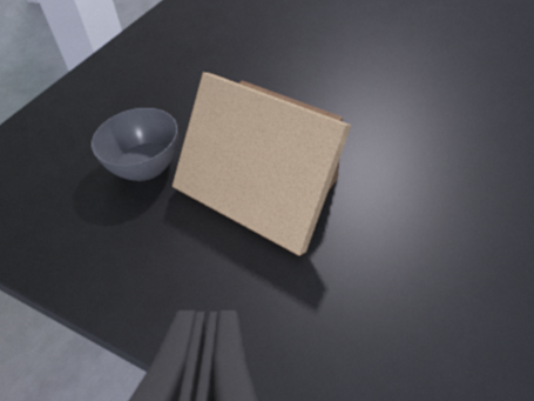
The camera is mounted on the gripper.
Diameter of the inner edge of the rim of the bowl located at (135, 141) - 94 mm
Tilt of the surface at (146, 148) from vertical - 88 deg
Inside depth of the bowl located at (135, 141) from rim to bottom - 41 mm
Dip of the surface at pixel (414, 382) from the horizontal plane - 0 deg
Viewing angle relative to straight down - 40 deg
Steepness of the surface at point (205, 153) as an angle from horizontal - 53 deg
